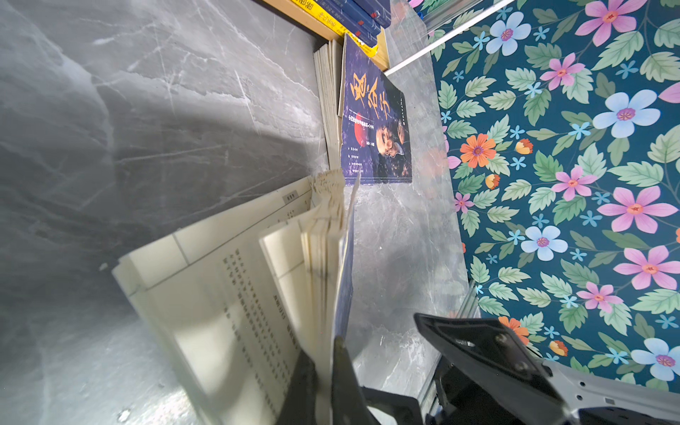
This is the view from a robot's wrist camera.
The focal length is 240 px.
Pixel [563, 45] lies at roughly 543 mm from the camera.
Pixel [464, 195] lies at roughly 723 mm from the camera.
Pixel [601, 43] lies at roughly 507 mm from the camera.
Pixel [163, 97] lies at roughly 155 mm from the camera.
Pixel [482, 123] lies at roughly 664 mm from the camera.
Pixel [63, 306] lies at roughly 113 mm from the camera.
